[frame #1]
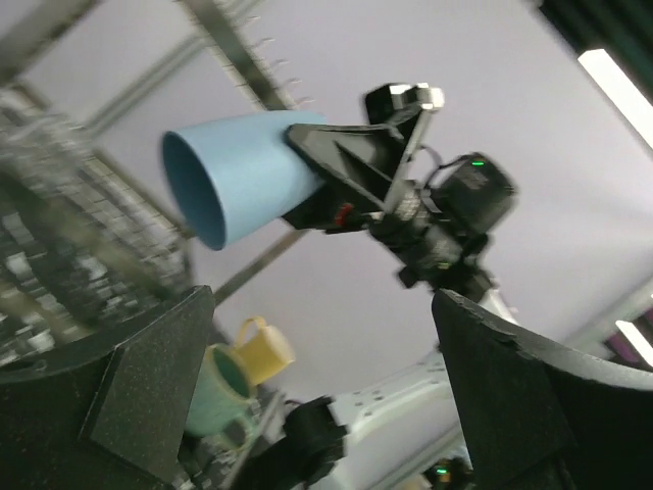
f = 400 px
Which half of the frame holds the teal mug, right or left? Left.
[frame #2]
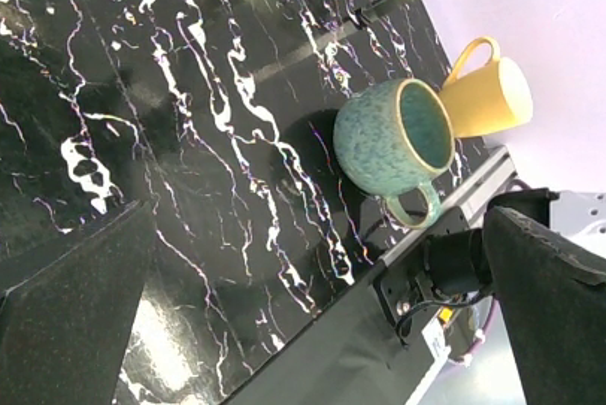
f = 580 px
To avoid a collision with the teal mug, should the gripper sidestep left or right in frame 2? Left.
